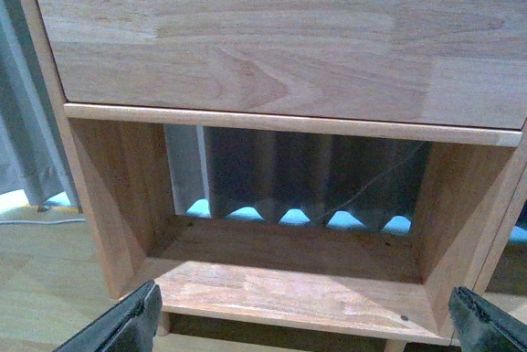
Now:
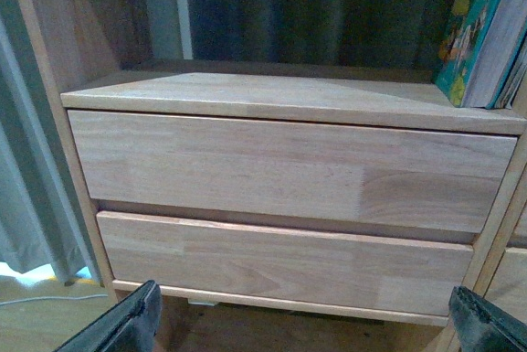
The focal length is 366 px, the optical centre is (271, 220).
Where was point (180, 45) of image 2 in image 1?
hidden
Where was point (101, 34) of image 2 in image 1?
hidden
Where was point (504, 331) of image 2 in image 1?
on the gripper
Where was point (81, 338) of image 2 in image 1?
on the gripper
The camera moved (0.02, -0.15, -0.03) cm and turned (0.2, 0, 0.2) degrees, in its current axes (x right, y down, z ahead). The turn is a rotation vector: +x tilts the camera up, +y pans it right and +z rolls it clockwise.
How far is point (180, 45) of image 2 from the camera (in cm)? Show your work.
Same point in image 1: hidden, so can't triangulate
Estimated depth ≈ 79.3 cm
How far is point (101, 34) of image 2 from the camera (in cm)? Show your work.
Same point in image 1: hidden, so can't triangulate
Estimated depth ≈ 53.2 cm
